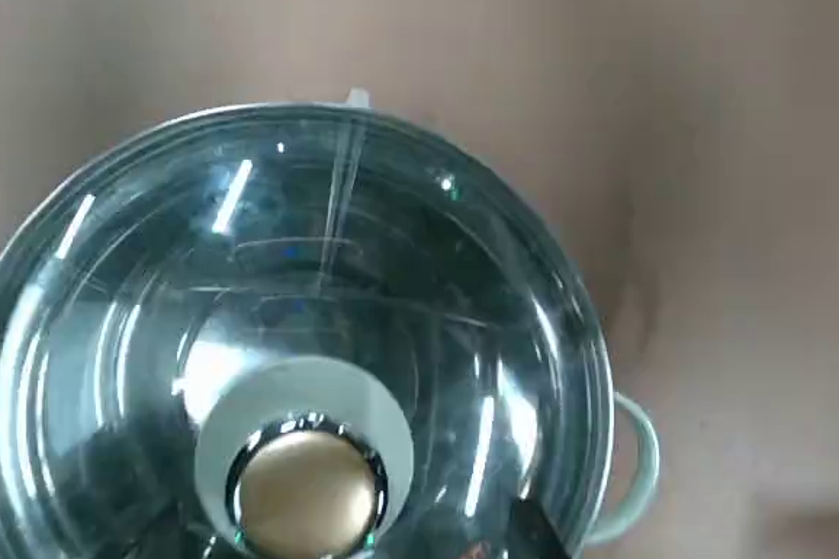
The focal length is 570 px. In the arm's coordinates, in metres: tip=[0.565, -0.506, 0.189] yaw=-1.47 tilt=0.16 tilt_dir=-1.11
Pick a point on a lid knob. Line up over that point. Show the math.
Lid knob: at (307, 488)
Going straight down, the gripper lands at: (346, 504)
Offset right in the picture ≈ -0.011 m
Offset up in the picture ≈ 0.005 m
Picture right, in the arm's axes = (cos(yaw), sin(yaw)) = (cos(-1.47), sin(-1.47)) = (0.101, -0.995)
Picture up, in the arm's axes = (-sin(yaw), cos(yaw)) = (0.995, 0.101)
Move = offset right × picture right + offset up × picture up = -0.011 × (0.101, -0.995) + 0.005 × (0.995, 0.101) = (0.004, 0.011) m
Target = tip + move = (0.565, -0.506) + (0.004, 0.011) = (0.569, -0.495) m
Distance to move = √(0.004² + 0.011²) = 0.012 m
Lined up before moving (within 0.02 m)? 0.012 < 0.02, so yes
